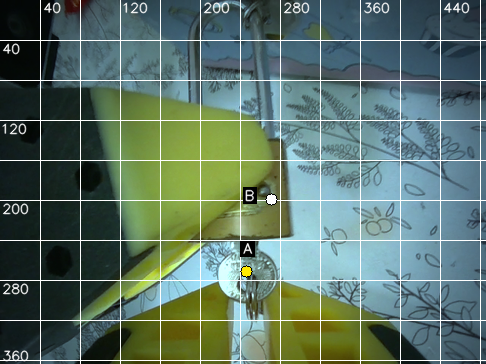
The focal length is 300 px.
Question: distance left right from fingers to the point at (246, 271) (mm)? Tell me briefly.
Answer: Approximately 1 mm to the left.

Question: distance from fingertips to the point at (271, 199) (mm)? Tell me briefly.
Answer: roughly 38 mm

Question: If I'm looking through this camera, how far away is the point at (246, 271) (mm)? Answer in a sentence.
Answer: It's roughly 76 mm from the lens.

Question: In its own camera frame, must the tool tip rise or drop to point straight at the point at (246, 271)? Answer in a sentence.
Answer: Shift up, then it points at the point at (246, 271).

